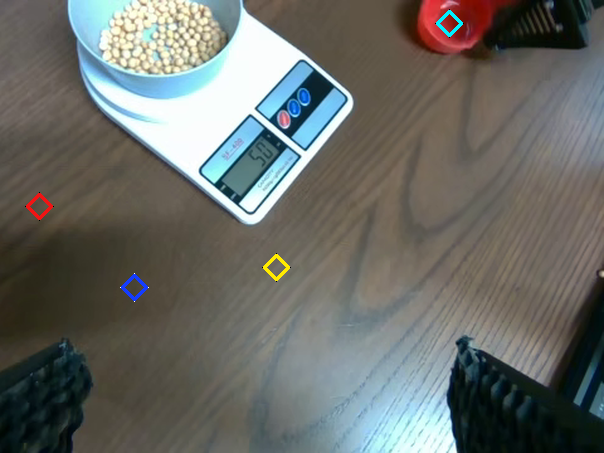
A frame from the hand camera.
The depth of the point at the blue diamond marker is 303 millimetres.
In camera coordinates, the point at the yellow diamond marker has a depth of 329 millimetres.
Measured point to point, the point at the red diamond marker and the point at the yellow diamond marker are 193 millimetres apart.
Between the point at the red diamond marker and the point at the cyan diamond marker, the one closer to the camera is the point at the red diamond marker.
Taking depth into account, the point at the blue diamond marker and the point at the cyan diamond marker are 381 millimetres apart.
